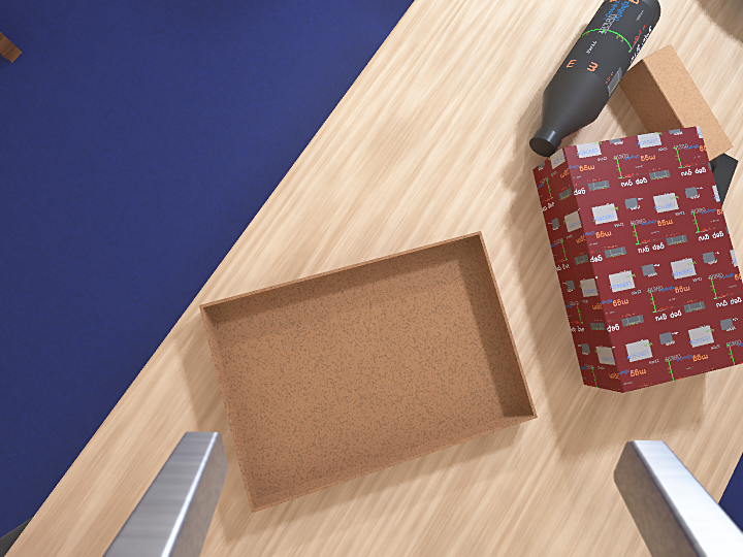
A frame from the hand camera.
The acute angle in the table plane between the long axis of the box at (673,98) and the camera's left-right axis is 60°.
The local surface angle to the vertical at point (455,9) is 90°.
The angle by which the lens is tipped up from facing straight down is 9°.
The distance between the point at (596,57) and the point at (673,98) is 0.106 meters.
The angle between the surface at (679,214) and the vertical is 90°.
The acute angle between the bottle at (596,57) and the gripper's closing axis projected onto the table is 57°.
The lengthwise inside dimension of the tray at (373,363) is 0.284 meters.
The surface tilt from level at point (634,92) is 90°.
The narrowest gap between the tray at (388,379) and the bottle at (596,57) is 0.115 meters.
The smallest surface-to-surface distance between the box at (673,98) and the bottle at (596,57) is 0.005 meters.
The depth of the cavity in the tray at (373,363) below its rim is 0.025 meters.
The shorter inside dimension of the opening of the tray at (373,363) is 0.191 meters.
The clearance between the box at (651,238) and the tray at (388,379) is 0.073 meters.
